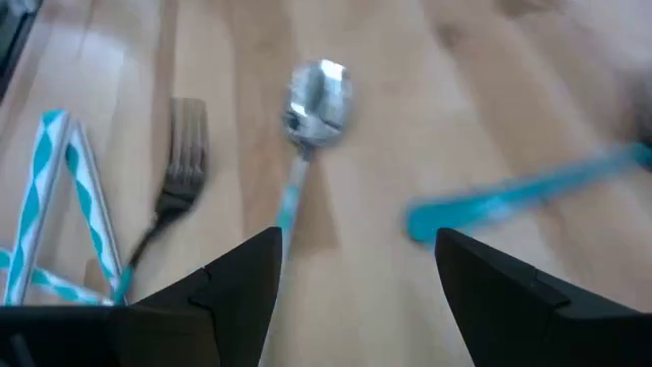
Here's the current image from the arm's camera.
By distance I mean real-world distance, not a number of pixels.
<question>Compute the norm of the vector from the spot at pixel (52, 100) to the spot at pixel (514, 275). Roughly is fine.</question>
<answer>About 13 inches, straight-line.</answer>
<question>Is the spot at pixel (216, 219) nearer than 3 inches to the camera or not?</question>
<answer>no</answer>
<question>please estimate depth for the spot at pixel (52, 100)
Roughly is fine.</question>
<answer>Maybe 10 inches.</answer>
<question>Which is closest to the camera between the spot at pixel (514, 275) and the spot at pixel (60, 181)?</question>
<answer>The spot at pixel (514, 275).</answer>
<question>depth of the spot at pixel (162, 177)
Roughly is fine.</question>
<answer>8 inches, roughly.</answer>
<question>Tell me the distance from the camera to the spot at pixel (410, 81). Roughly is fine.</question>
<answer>It's about 8 inches away.</answer>
